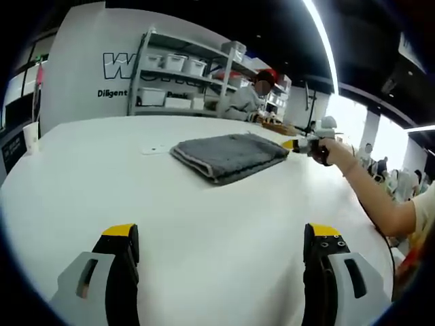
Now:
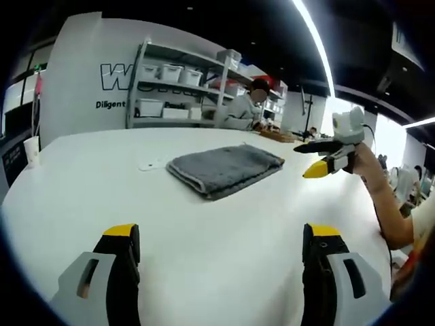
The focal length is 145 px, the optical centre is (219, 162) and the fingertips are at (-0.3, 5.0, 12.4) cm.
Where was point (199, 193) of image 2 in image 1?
[205, 178]
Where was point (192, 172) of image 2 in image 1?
[198, 156]
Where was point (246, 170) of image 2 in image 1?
[252, 157]
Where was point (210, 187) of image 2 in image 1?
[217, 172]
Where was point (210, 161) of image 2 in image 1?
[216, 147]
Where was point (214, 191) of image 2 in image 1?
[221, 176]
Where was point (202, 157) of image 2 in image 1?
[207, 142]
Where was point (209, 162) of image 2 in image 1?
[215, 148]
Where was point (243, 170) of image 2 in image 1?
[250, 157]
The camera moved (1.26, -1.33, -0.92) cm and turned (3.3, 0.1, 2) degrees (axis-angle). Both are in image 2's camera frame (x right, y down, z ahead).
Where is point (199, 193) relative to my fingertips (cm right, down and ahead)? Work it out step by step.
In image 1: (205, 178)
Lens distortion: small
Corrected for the turn = (205, 178) rotated by (-3.3, -0.1, -2) degrees = (205, 187)
Disparity in x = 205 - 199 = 6 px, too small to triangulate
Depth by eye: about 25.6 cm
Right of the camera: about -3.7 cm
Down from the camera: about 5.6 cm
Offset = (right, down, depth) - fingertips = (-3.7, 5.6, 25.6) - (-0.3, 5.0, 12.4) = (-3.4, 0.6, 13.2) cm
If I closed now, would that point be between the fingertips? no
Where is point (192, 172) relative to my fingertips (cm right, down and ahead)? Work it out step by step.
In image 1: (198, 156)
Lens distortion: small
Corrected for the turn = (198, 156) rotated by (-3.3, -0.1, -2) degrees = (198, 165)
Disparity in y = 165 - 172 = -7 px, too small to triangulate
Depth by eye: about 27.3 cm
Right of the camera: about -5.4 cm
Down from the camera: about 1.8 cm
Offset = (right, down, depth) - fingertips = (-5.4, 1.8, 27.3) - (-0.3, 5.0, 12.4) = (-5.1, -3.2, 14.9) cm
If I closed now, would that point be between the fingertips? no
